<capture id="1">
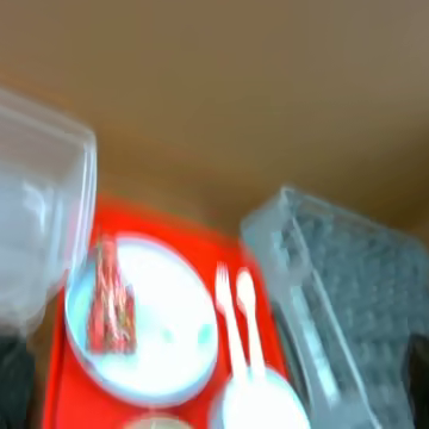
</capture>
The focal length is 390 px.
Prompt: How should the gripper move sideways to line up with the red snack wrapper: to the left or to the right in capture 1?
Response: left

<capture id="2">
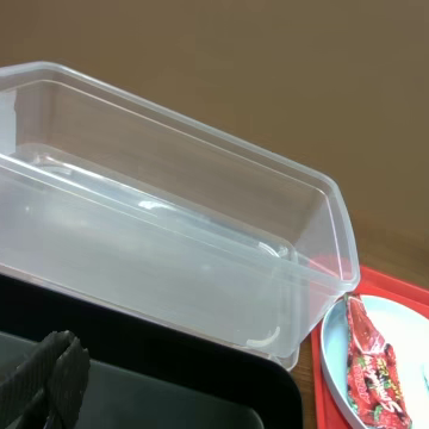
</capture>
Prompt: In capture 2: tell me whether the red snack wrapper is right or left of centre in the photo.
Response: right

